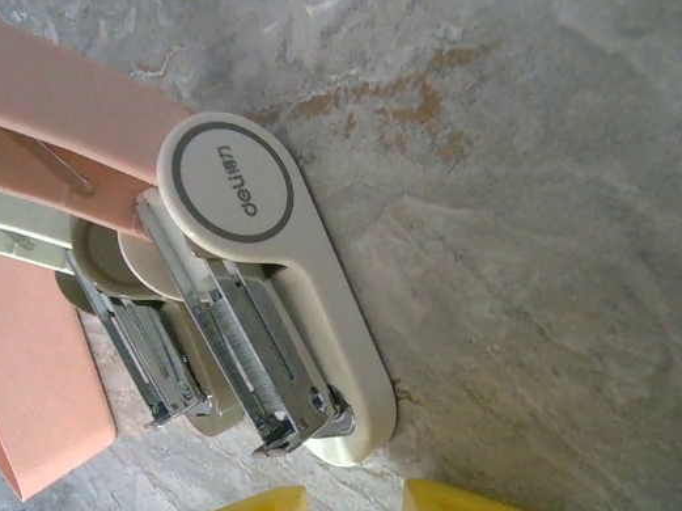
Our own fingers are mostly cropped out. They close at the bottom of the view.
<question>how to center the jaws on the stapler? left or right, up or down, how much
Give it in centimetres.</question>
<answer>5.3 cm to the left, 5.4 cm up</answer>
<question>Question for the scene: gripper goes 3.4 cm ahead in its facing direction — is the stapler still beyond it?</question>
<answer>No</answer>
